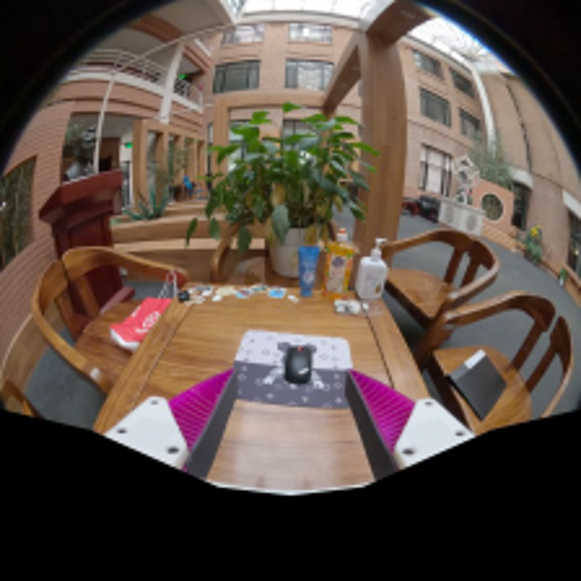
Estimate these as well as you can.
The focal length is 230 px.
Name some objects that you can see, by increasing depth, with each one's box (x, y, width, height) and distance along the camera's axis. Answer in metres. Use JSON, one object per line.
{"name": "black computer mouse", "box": [285, 345, 26, 39], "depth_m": 0.457}
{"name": "blue tube", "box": [298, 246, 21, 52], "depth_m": 0.663}
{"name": "orange bottle", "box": [322, 228, 33, 70], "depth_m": 0.665}
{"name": "white pump bottle", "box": [355, 239, 34, 62], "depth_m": 0.666}
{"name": "red paper bag", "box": [109, 298, 62, 52], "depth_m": 0.686}
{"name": "green potted plant", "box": [205, 112, 174, 166], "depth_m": 1.047}
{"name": "wooden chair", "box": [381, 228, 120, 101], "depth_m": 1.080}
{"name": "wooden chair", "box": [210, 223, 127, 62], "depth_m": 1.263}

